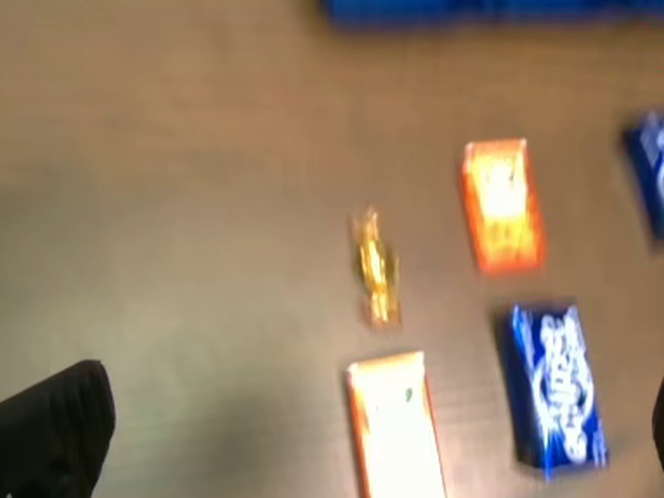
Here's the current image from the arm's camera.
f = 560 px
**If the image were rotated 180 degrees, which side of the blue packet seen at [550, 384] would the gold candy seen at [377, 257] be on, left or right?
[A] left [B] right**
B

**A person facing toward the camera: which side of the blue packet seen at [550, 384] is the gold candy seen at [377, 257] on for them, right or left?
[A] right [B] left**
A

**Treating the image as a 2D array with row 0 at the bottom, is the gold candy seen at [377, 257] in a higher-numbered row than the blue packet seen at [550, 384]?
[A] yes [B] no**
A

